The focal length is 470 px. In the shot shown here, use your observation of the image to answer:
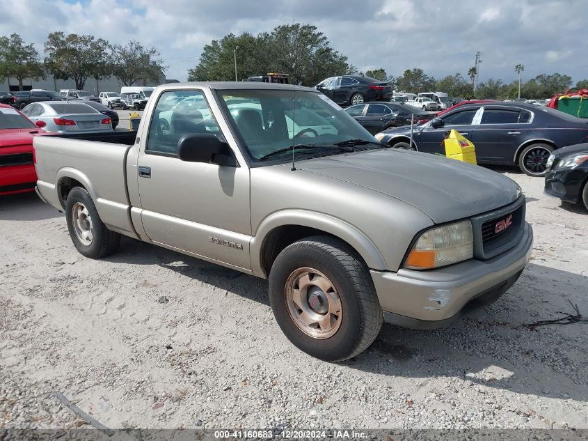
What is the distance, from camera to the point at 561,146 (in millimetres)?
9188

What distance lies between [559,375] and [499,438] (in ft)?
2.66

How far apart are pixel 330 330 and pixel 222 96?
6.63 ft

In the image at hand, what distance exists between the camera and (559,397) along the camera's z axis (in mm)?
2787

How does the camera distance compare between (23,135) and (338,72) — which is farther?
(338,72)

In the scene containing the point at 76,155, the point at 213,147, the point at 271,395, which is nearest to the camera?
the point at 271,395

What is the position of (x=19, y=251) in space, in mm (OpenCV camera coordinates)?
(-3183, 363, 5457)

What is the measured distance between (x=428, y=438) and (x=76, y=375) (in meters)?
2.21

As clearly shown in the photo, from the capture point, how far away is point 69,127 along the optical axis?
12.9 metres

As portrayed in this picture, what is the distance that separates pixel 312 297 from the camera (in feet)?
10.3

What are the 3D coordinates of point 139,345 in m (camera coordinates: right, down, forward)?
(-1.12, 0.91, 3.41)

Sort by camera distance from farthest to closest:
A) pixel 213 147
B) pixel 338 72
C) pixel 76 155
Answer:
pixel 338 72 → pixel 76 155 → pixel 213 147

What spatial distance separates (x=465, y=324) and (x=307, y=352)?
4.35 feet

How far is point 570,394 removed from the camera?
2807 millimetres

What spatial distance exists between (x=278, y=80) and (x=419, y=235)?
6159mm

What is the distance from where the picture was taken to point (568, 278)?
450cm

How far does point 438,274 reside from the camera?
2666 mm

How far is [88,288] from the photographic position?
4.39 metres

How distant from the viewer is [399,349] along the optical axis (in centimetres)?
333

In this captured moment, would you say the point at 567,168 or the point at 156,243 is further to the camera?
the point at 567,168

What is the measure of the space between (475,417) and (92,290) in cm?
338

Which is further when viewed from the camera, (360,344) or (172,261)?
(172,261)

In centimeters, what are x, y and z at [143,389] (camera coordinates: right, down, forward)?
(-93, 104, 292)
